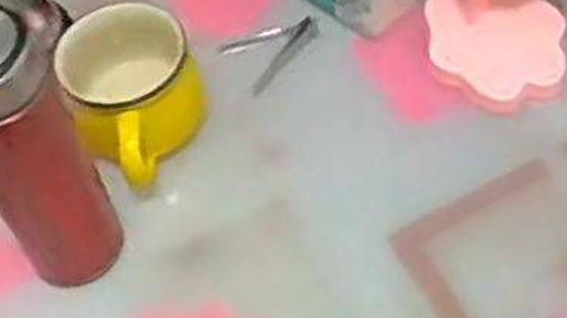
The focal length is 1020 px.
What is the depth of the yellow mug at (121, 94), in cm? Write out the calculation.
Opposite edges: (91, 11), (154, 179)
Actual size ≈ 12.7 cm
Apparent size = sqrt((154 - 91)^2 + (179 - 11)^2) = 179 px
Distance from the camera = focal length * actual size / apparent size = 1020 * 12.7 / 179 = 72.4 cm
